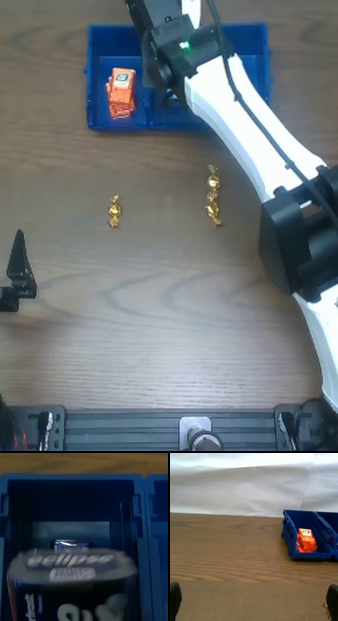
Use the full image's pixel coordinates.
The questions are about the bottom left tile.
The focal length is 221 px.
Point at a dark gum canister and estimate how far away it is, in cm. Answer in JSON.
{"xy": [72, 607], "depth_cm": 6.4}
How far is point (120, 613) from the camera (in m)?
0.067
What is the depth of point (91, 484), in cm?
15.4
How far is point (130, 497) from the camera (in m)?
0.158
